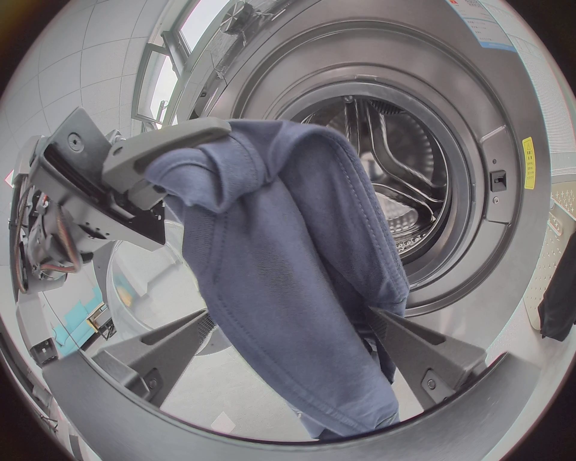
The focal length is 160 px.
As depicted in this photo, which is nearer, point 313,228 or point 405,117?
point 313,228

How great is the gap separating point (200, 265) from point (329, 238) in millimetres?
73

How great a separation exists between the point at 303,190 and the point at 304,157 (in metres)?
0.018

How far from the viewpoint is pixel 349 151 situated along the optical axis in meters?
0.070

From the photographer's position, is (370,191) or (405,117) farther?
(405,117)

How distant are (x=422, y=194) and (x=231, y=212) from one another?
48.7 cm

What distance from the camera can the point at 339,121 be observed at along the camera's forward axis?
0.372 m

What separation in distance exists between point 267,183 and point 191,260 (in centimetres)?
6.0

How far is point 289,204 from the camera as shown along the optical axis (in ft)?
0.271

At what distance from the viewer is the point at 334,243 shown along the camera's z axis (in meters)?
0.087

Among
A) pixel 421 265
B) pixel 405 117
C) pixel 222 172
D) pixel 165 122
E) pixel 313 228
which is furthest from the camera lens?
pixel 165 122

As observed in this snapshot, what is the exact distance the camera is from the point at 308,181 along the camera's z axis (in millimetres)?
83

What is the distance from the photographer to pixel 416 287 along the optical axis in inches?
7.41

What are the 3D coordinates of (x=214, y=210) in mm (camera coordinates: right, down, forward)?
(-32, -9, 64)

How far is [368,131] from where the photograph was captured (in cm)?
33.4

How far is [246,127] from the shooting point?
0.244 feet

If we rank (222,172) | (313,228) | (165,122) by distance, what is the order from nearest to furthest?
(222,172)
(313,228)
(165,122)

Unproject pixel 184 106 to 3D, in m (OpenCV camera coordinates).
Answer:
(-0.224, -0.269, 0.243)

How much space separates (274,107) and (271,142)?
0.157m

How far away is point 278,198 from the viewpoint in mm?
81

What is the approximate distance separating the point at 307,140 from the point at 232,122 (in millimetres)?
43

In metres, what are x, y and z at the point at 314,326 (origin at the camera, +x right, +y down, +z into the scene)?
(0.013, 0.049, 0.071)

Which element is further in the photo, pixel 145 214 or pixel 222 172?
pixel 145 214
